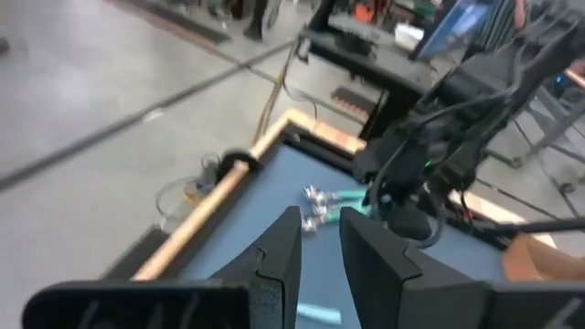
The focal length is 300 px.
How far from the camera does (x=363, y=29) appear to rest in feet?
3.84

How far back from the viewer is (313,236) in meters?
0.51

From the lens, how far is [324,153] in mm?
699

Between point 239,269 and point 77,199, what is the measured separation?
1.65 meters

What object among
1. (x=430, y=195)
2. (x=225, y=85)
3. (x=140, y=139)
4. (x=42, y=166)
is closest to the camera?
(x=430, y=195)

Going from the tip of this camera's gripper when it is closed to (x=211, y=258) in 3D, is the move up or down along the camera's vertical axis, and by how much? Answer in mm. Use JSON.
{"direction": "down", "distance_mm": 110}

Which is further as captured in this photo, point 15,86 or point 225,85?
point 225,85

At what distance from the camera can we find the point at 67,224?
1.26 m

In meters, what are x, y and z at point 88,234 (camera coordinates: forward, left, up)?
(1.260, 0.888, -0.289)

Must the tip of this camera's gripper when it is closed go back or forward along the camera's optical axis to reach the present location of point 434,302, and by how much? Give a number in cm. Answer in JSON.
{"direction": "back", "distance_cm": 6.3}

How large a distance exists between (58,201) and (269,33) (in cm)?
339.8

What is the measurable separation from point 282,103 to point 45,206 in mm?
1835

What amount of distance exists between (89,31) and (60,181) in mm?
1897

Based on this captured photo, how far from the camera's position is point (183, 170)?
1707mm

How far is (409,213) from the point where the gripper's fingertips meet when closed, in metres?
0.32

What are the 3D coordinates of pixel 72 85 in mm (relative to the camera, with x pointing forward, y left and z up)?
(1987, 1509, 555)

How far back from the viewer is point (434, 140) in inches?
12.94

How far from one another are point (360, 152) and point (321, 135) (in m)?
0.33

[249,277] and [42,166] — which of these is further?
[42,166]

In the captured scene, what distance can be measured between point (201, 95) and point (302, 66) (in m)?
1.52

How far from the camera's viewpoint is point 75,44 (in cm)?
239.4

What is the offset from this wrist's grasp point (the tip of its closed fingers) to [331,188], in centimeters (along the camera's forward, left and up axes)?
(51.0, -6.6, -2.6)

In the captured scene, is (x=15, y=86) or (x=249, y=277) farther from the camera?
(x=15, y=86)

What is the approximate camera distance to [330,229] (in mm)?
533

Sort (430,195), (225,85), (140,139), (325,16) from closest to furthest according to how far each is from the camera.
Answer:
(430,195) < (325,16) < (140,139) < (225,85)

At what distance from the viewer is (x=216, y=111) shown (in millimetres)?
2278

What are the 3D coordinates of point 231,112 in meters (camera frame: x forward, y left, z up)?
(2.334, 0.498, 0.428)
